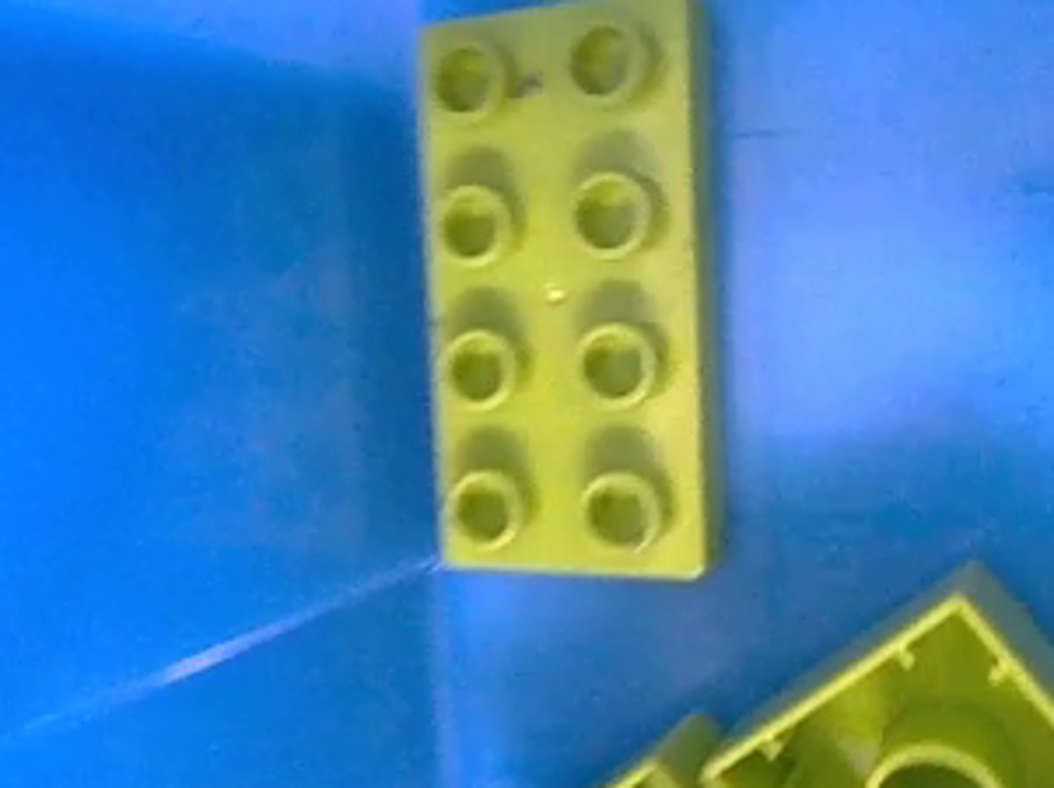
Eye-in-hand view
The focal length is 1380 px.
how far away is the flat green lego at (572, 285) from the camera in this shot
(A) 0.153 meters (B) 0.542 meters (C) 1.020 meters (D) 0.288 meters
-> A
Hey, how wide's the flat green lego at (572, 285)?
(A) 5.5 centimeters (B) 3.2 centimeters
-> B
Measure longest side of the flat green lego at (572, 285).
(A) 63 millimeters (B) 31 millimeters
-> A
